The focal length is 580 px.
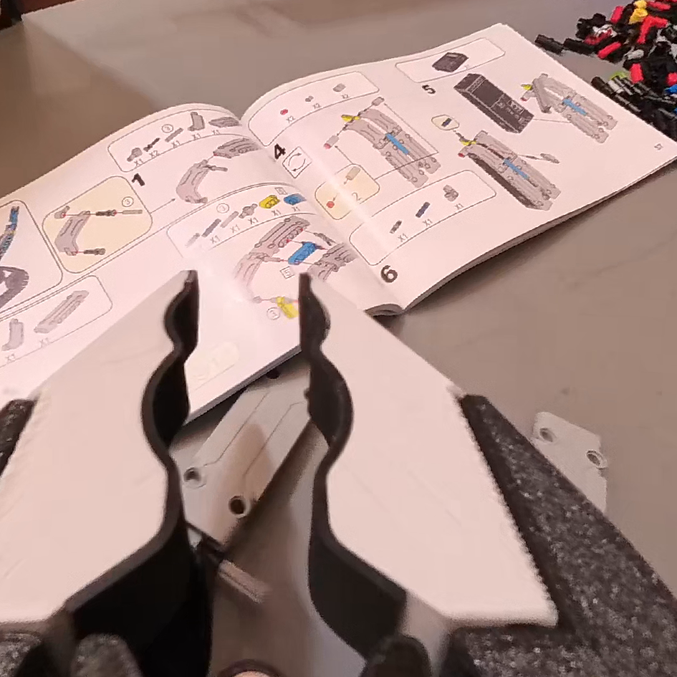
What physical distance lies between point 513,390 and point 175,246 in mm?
138

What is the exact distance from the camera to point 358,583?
71mm

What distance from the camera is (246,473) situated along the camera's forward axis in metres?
0.176

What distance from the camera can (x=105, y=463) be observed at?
0.077 m

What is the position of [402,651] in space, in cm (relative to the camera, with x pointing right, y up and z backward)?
(0.6, -3.2, -6.1)

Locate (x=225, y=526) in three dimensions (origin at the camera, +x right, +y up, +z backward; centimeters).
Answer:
(-3.4, -5.5, -16.4)

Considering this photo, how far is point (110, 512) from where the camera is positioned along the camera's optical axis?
2.79 inches

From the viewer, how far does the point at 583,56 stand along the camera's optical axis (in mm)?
355

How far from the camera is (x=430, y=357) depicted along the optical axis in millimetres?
229

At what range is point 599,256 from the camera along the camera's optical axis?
0.892ft

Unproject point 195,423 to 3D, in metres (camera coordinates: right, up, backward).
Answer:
(-0.052, -0.030, -0.195)

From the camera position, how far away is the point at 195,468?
0.173m

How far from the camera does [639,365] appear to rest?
0.245 meters
